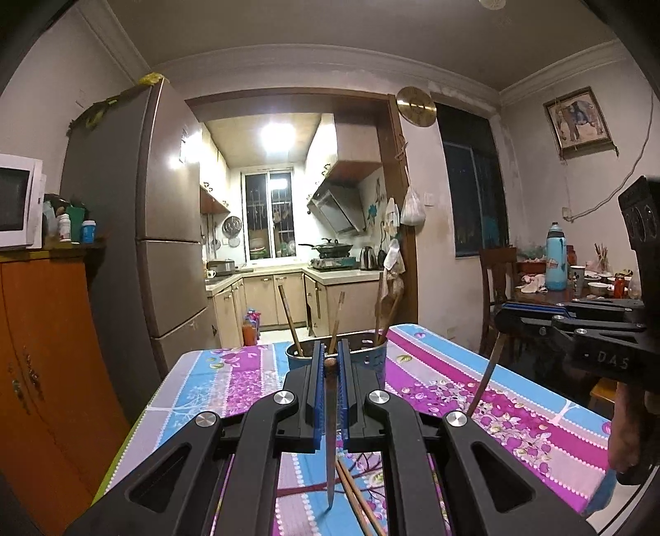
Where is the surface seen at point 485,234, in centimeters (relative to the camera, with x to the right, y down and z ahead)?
(135.8, -39.8, 188.2)

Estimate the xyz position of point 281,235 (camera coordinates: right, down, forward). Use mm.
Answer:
(-709, -675, 3698)

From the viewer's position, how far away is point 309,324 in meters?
3.012

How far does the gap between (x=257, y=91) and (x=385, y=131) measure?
96.3cm

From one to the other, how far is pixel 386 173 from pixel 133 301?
1.770m

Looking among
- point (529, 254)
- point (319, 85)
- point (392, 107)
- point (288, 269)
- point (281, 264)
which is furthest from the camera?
point (281, 264)

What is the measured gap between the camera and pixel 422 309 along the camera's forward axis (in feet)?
5.437

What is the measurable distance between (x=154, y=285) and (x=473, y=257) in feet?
6.625

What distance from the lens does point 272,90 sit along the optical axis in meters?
1.315

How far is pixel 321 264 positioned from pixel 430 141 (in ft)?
4.759

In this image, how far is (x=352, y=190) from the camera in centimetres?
241.2

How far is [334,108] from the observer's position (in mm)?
1580

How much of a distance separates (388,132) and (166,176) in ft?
4.860

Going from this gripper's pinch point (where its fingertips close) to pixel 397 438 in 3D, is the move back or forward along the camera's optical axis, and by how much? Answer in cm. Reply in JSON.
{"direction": "back", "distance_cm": 7.2}

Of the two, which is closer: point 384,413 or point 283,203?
point 384,413

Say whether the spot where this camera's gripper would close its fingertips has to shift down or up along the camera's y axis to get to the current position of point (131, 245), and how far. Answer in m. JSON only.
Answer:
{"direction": "up", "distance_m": 0.158}

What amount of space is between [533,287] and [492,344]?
91.3cm

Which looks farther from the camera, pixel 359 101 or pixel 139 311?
pixel 359 101

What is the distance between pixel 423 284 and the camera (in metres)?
1.638

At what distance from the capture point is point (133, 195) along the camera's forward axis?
2.206 feet

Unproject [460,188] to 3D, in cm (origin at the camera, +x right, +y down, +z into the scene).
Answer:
(104.7, -73.6, 173.7)

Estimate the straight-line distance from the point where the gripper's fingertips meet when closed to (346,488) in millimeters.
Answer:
238

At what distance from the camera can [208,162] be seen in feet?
6.955

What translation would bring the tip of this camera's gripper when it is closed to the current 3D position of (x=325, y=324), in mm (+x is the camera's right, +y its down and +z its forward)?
(-26, 314, 1868)

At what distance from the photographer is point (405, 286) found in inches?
67.14

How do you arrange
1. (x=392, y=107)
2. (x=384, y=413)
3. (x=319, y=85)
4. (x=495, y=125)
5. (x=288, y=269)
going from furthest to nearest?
(x=288, y=269)
(x=495, y=125)
(x=392, y=107)
(x=319, y=85)
(x=384, y=413)

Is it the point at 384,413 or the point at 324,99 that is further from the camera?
the point at 324,99
